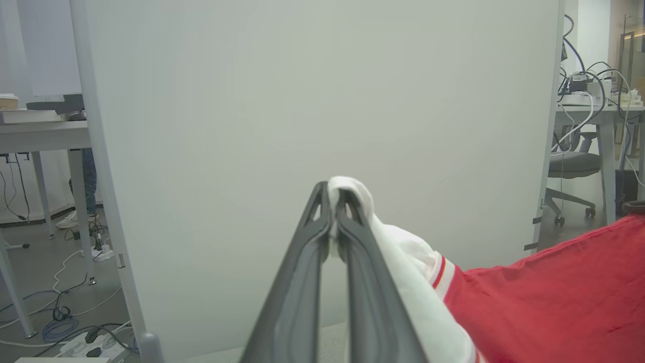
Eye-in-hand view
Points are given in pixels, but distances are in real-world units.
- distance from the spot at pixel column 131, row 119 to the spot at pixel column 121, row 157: 85 mm.
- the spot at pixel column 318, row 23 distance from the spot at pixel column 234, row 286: 662 mm.
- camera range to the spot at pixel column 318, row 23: 558 mm.
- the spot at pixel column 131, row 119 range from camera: 511 mm.
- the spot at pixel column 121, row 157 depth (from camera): 517 mm.
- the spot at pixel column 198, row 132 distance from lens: 541 mm.
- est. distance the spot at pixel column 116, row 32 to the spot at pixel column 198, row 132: 252 mm.
